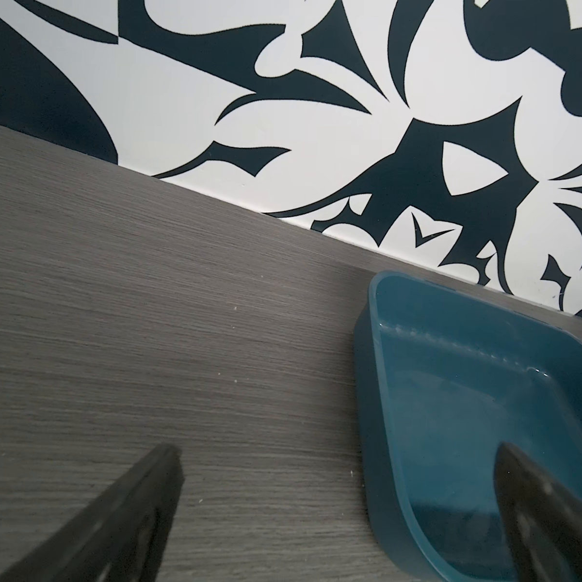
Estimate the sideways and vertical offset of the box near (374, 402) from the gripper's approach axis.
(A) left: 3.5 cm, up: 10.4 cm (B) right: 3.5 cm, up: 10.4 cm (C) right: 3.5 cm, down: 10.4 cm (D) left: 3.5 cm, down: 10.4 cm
(C)
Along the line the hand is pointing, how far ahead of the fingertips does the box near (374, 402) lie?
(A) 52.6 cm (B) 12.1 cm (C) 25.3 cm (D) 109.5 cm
(B)
